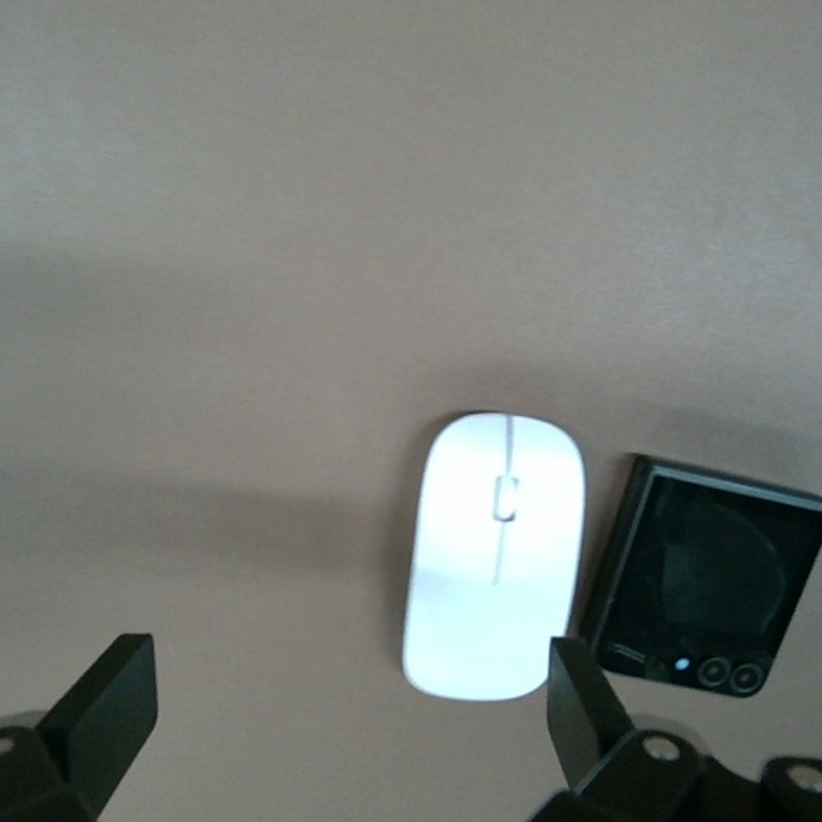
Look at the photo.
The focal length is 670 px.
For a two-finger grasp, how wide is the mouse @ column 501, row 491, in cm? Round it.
6 cm

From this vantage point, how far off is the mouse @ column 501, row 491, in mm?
227 mm

